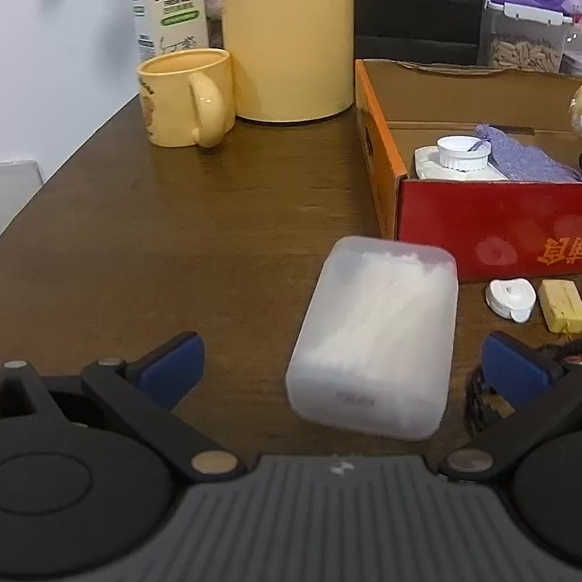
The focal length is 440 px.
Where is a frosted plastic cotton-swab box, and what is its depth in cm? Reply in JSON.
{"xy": [378, 340], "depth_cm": 16.7}
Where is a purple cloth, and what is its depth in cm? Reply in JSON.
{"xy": [523, 157], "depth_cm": 32.6}
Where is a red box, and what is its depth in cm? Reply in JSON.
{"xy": [570, 228], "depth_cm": 22.4}
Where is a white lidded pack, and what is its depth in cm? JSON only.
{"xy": [428, 166], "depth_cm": 32.6}
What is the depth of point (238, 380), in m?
0.195
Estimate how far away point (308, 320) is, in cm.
17.6
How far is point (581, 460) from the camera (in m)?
0.054
